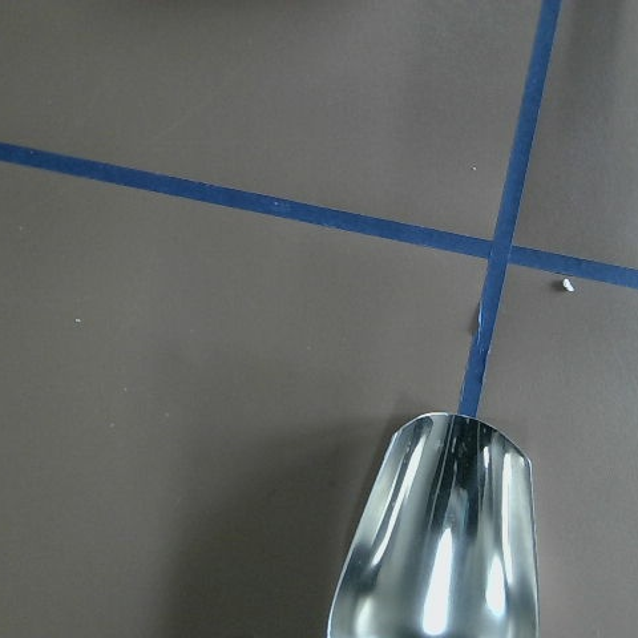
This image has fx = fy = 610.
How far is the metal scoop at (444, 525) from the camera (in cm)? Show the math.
Actual size ~ 8.8 cm
Edges: (358, 525), (533, 525)
Size in pixels = 533 - 358 = 175 px
Depth = focal length * actual size / size in pixels = 610 * 8.8 / 175 = 30.7 cm
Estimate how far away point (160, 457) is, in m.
0.326
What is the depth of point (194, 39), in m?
0.336
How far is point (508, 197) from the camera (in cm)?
32.9
